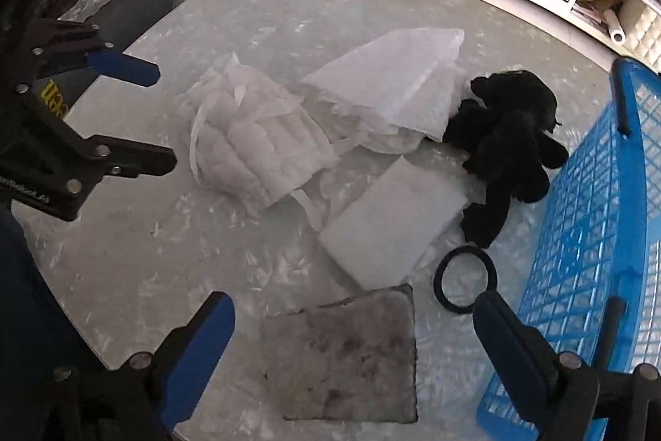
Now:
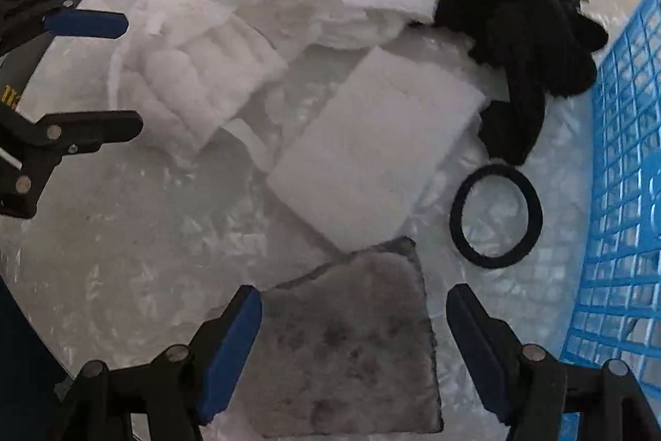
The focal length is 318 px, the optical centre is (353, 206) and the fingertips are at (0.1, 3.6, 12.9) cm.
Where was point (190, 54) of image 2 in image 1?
[267, 130]
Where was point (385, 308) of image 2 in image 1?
[389, 329]
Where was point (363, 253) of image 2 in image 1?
[379, 291]
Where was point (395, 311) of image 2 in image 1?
[395, 331]
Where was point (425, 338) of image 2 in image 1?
[411, 354]
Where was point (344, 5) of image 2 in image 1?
[385, 123]
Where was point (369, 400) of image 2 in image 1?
[368, 394]
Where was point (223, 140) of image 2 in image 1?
[284, 201]
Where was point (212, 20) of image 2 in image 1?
[285, 107]
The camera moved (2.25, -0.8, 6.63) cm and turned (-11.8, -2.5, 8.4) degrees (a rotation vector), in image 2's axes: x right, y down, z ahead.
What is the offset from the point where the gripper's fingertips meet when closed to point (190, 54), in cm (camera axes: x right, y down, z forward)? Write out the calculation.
In image 1: (267, 130)
Lens distortion: too large to triangulate
Depth ≈ 13.6 cm
Right of the camera ≈ -8.6 cm
Down from the camera ≈ -8.0 cm
Offset = (right, down, depth) - fingertips = (-8.6, -8.0, 13.6) - (0.1, 3.6, 12.9) = (-8.7, -11.6, 0.7) cm
Would closing now pinch that exact spot? no
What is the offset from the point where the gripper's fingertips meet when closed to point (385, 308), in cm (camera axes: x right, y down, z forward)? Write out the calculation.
In image 1: (389, 329)
Lens distortion: too large to triangulate
Depth ≈ 11.6 cm
Right of the camera ≈ 1.2 cm
Down from the camera ≈ 3.9 cm
Offset = (right, down, depth) - fingertips = (1.2, 3.9, 11.6) - (0.1, 3.6, 12.9) = (1.1, 0.3, -1.3) cm
Would closing now pinch that exact spot? yes
